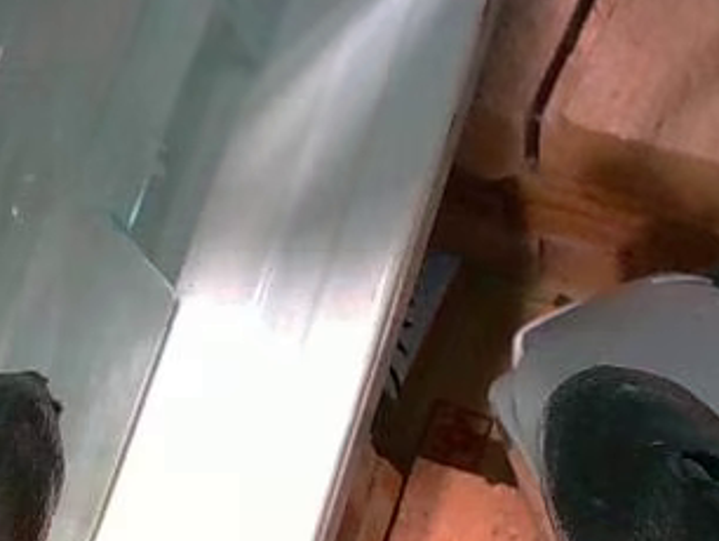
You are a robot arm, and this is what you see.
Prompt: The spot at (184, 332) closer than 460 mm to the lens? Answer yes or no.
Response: yes

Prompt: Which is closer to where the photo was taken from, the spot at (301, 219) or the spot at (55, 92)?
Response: The closer one is the spot at (55, 92).

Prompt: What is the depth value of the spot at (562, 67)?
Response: Depth: 455 mm.

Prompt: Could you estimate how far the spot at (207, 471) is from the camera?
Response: Maybe 334 mm.

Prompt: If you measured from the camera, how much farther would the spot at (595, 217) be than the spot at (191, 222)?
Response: By about 132 mm.

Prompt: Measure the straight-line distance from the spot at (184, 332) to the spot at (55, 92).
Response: Estimated: 108 mm.

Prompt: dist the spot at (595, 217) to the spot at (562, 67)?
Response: That's roughly 89 mm.

